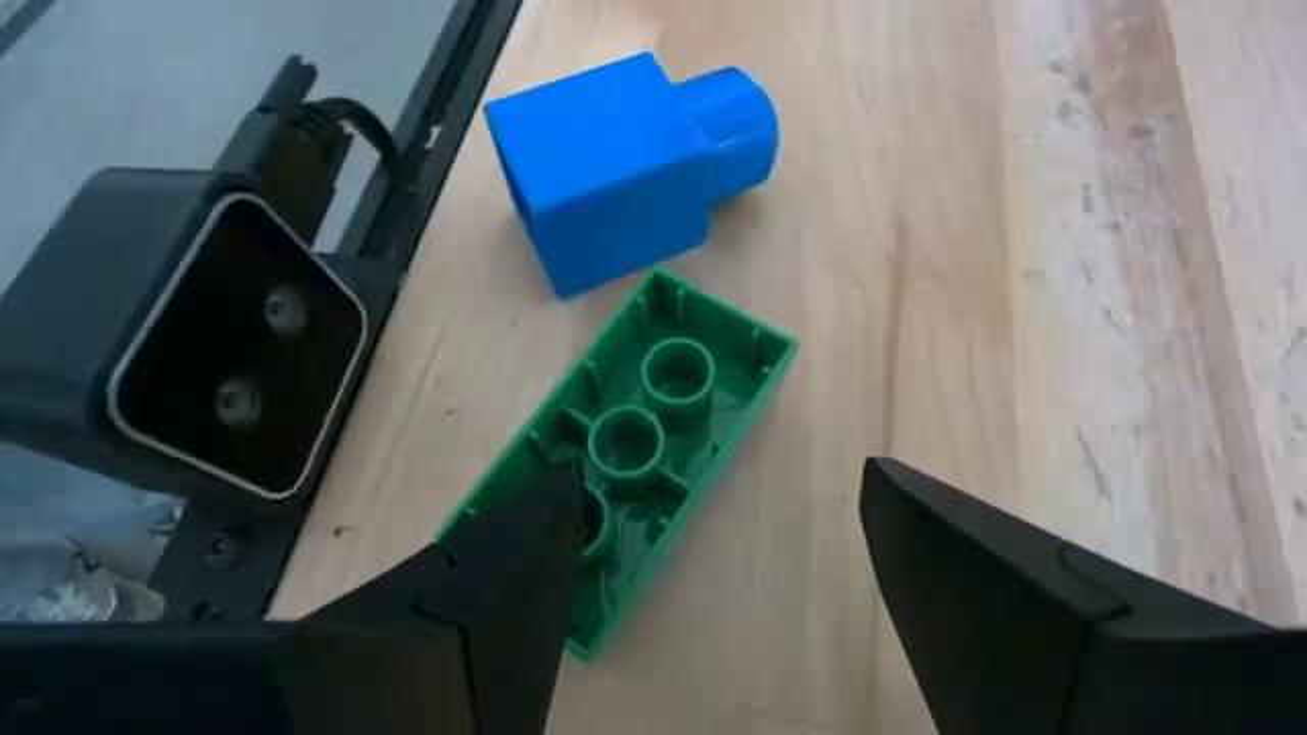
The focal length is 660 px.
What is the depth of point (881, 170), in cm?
16.1
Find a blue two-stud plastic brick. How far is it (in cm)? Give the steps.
Pixel: (634, 150)
Edges: (613, 63), (676, 253)
Size in pixels = √((676 − 613)² + (253 − 63)²) = 200 px
Actual size ≈ 4.1 cm
Distance = focal length × actual size / size in pixels = 660 × 4.1 / 200 = 13.5 cm
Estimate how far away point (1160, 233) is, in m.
0.151
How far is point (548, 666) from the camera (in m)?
0.085
